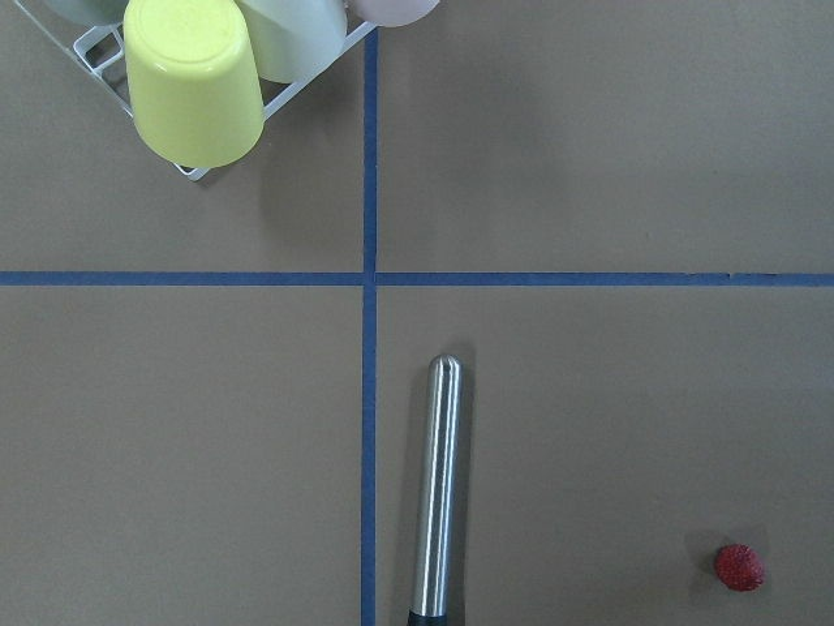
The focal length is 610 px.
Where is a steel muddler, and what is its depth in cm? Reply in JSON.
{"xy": [438, 494], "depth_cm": 41.3}
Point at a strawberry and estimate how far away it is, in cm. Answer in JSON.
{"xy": [738, 567], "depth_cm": 40.8}
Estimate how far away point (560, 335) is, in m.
0.440
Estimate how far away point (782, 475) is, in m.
0.436
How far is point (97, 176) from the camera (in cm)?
43.9
